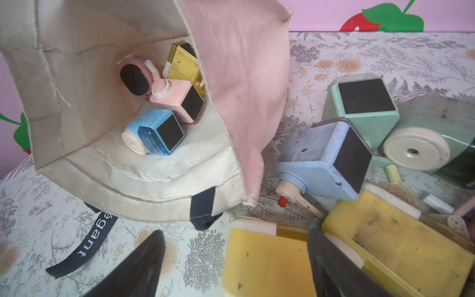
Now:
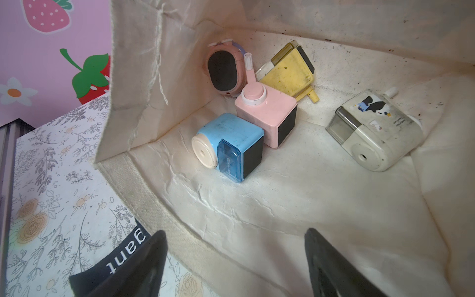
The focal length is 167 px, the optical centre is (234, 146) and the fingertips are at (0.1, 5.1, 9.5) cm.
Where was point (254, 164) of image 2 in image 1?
[177, 138]
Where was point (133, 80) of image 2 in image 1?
[42, 99]
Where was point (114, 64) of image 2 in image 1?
[18, 89]
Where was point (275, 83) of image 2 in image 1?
[178, 75]
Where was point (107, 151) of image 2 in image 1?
[43, 157]
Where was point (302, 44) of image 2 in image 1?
[188, 41]
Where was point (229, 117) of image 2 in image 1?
[147, 111]
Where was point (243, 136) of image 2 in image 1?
[154, 119]
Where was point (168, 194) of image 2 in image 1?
[110, 181]
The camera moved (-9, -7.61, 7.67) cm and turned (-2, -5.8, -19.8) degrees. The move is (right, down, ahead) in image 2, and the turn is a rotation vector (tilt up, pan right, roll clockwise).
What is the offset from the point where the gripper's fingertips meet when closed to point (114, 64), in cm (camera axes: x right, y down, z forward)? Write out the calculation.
In image 1: (18, 89)
Lens distortion: small
Without the rotation = (18, 89) rotated by (2, 5.8, 19.8) degrees = (83, 28)
Shift in y = 28 − 64 = -36 px
Pixels from centre = 28 − 146 = -118 px
Depth = (focal length × move down − pixels from centre × move ahead) / shift = (167 × (-7.61) − (-118) × 7.67) / (-36) = (-1270.87 − (-905.06)) / (-36) = -365.81 / (-36) = 10.2 cm
Right of the camera ≈ -7.4 cm
Down from the camera ≈ -4.6 cm
From the fingertips = (right, down, depth) − fingertips = (-7.4, -4.6, 10.2) − (0.1, 5.1, 9.5) = (-7.5, -9.7, 0.7) cm
Between the fingers? no
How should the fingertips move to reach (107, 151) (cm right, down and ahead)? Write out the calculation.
In image 1: (43, 157)
Lens distortion: small
Without the rotation = (43, 157) rotated by (2, 5.8, 19.8) degrees = (85, 94)
Shift in y = 94 − 151 = -57 px
Pixels from centre = 94 − 146 = -52 px
Depth = (focal length × move down − pixels from centre × move ahead) / shift = (167 × (-7.61) − (-52) × 7.67) / (-57) = (-1270.87 − (-398.84)) / (-57) = -872.03 / (-57) = 15.3 cm
Right of the camera = (x − centre x) × depth / focal length = (107 − 234) × 15.3 / 167 = -11.6 cm
Down from the camera = (y − centre y) × depth / focal length = (151 − 146) × 15.3 / 167 = 0.5 cm
From the fingertips = (right, down, depth) − fingertips = (-11.6, 0.5, 15.3) − (0.1, 5.1, 9.5) = (-11.7, -4.6, 5.8) cm
Between the fingers? no
